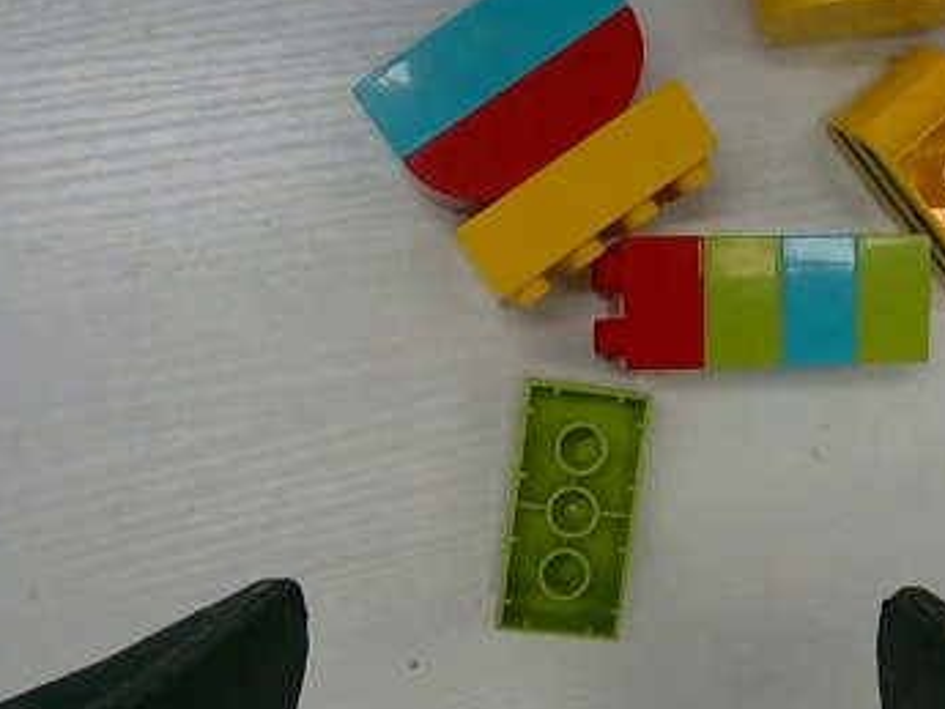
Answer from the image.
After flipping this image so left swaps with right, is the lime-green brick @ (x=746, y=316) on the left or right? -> left
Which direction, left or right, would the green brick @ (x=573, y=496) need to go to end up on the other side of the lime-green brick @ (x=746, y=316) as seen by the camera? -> right
